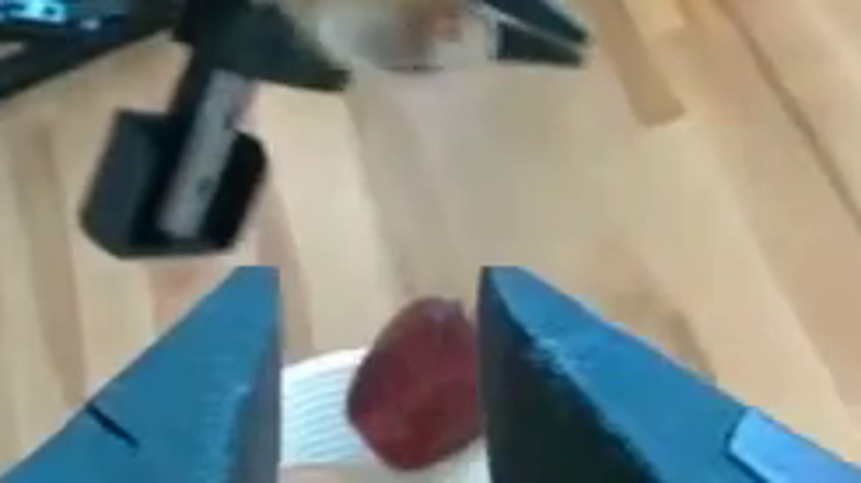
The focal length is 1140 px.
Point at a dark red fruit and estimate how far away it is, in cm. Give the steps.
Position in the image: (414, 390)
Endpoints: (409, 306), (417, 467)
Span in the image = √((417 − 409)² + (467 − 306)²) = 161 px
Physical span ≈ 7.2 cm
Depth = focal length × physical span / span in the image = 1140 × 7.2 / 161 = 51.0 cm
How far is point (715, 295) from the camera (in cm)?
53.6
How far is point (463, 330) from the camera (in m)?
0.52
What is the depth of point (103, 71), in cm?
75.3
